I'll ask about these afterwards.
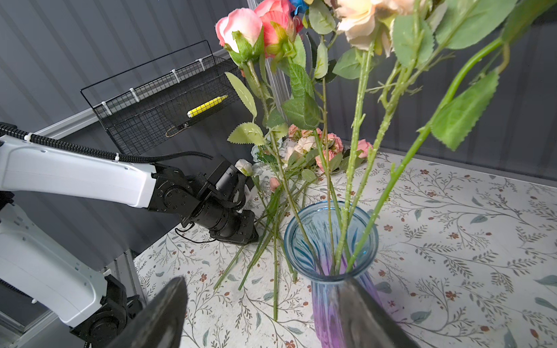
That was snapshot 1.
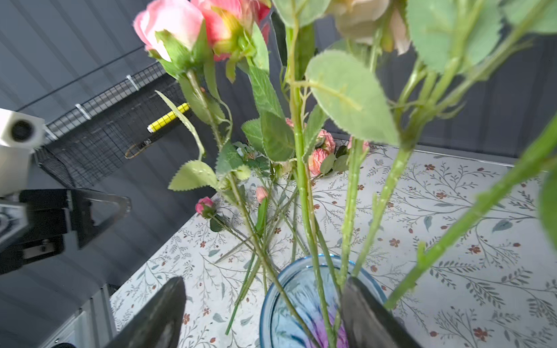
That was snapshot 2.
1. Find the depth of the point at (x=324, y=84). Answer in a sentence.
The camera is 9.7 centimetres from the point at (x=324, y=84).
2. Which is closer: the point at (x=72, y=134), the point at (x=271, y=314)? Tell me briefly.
Should be the point at (x=271, y=314).
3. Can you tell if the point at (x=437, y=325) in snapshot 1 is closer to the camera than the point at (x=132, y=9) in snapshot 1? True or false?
True.
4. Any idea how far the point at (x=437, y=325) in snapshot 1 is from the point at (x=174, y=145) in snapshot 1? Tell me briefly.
~72.3 centimetres
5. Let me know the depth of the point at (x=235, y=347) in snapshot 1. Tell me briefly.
40.5 centimetres from the camera.
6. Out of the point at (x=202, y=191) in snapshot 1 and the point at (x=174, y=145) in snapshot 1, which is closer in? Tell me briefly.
Closer: the point at (x=202, y=191) in snapshot 1
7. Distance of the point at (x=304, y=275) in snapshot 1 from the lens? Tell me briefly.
Close to 23.2 centimetres.
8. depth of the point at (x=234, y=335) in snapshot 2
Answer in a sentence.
Its depth is about 40.7 centimetres.
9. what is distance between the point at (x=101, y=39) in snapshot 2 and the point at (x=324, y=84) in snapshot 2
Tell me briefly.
Around 62.9 centimetres.
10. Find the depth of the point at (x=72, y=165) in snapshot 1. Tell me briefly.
Roughly 28.3 centimetres from the viewpoint.
